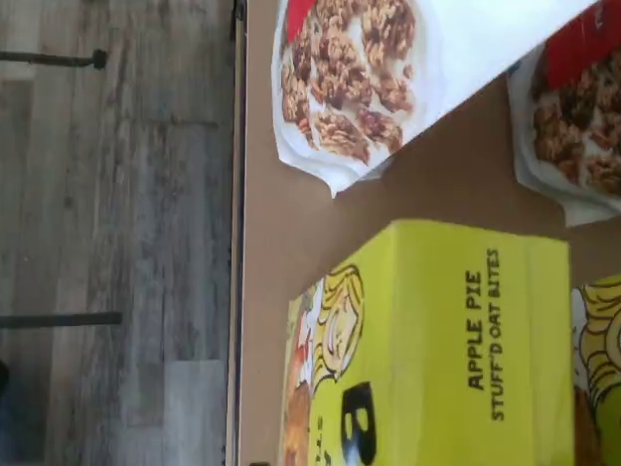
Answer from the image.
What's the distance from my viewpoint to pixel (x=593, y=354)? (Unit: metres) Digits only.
0.221
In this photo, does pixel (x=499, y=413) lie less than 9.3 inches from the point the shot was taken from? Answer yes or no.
yes
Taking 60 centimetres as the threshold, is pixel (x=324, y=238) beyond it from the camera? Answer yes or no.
no
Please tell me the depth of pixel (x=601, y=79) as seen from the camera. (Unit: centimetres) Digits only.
26.1
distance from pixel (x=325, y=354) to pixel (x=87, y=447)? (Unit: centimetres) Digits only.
84.4
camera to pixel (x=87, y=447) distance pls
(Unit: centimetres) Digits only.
91.1
